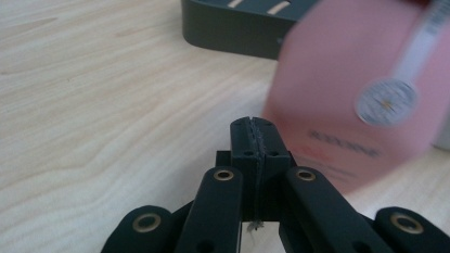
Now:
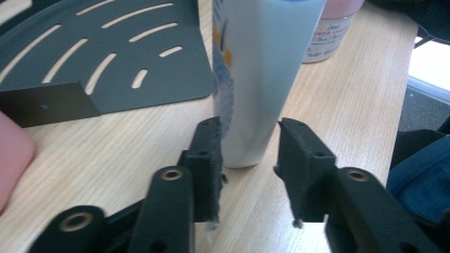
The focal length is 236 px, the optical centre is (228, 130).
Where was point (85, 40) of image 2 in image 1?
[285, 4]
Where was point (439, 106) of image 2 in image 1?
out of view
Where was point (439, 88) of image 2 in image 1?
out of view
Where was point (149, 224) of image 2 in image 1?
on the gripper
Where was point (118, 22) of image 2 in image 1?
out of view
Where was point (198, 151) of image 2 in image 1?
on the gripper
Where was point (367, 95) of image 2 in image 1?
out of view
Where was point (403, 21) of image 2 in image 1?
out of view
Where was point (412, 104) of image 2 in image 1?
out of view
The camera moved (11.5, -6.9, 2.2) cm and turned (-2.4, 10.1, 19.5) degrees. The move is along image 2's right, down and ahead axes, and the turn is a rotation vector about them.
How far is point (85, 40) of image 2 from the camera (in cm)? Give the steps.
Same point in image 1: (285, 4)
Lens distortion: small
Corrected for the turn = (285, 4) rotated by (2.4, -10.1, -19.5) degrees = (197, -12)
Shift in x = 197 - 85 = 112 px
Pixels from centre = 197 - 228 = -31 px
Depth = (focal length · move right - pixels from centre · move ahead) / shift = (236 · 11.5 - (-31) · 2.2) / 112 = (2714 - (-68.2)) / 112 = 2782.2 / 112 = 24.8 cm
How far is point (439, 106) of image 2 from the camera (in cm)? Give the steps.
Same point in image 1: out of view, so can't triangulate
Estimated depth ≈ 99.7 cm
